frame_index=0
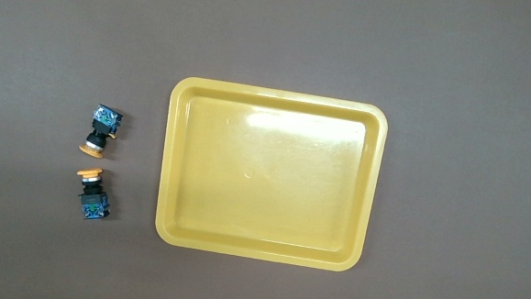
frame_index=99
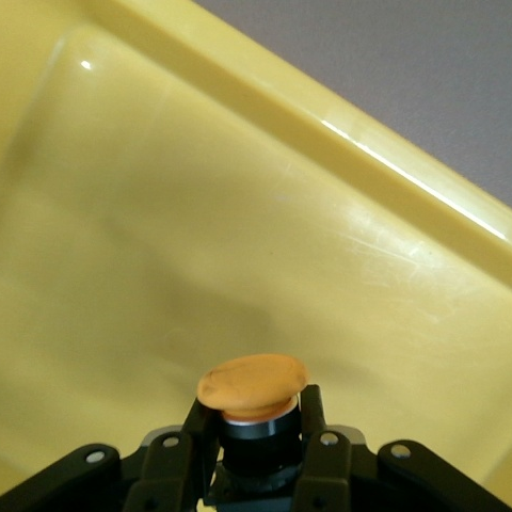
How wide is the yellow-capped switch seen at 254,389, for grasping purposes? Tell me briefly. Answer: 3.5 cm or so.
